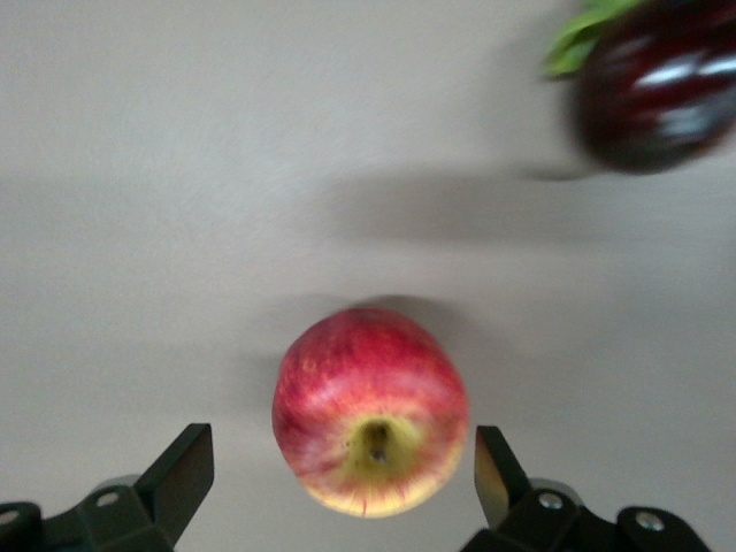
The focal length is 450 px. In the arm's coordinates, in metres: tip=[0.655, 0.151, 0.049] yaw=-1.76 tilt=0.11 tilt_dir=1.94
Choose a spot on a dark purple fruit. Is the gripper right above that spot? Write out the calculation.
Dark purple fruit: at (661, 86)
Spot straight below the gripper: (343, 449)
Gap right in the image ≈ 0.103 m
Gap up in the image ≈ 0.123 m
Image right, in the arm's axes = (cos(yaw), sin(yaw)) = (cos(-1.76), sin(-1.76)) = (-0.188, -0.982)
Image up, in the arm's axes = (-sin(yaw), cos(yaw)) = (0.982, -0.188)
Move = gap right · image right + gap up · image up = 0.103 · (-0.188, -0.982) + 0.123 · (0.982, -0.188) = (0.101, -0.124) m
Target = tip + move = (0.655, 0.151) + (0.101, -0.124) = (0.756, 0.027) m
Distance to move = √(0.101² + (-0.124)²) = 0.160 m
Lined up (within 0.02 m)? 0.160 ≥ 0.02, so no
